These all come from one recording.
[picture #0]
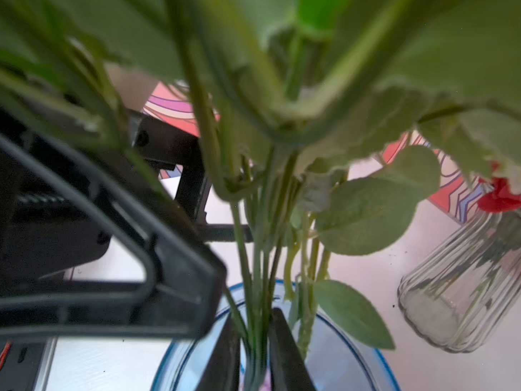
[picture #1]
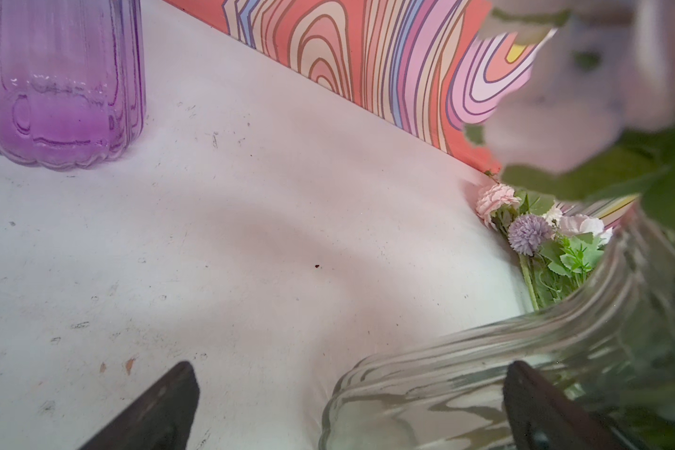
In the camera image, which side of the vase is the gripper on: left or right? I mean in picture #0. left
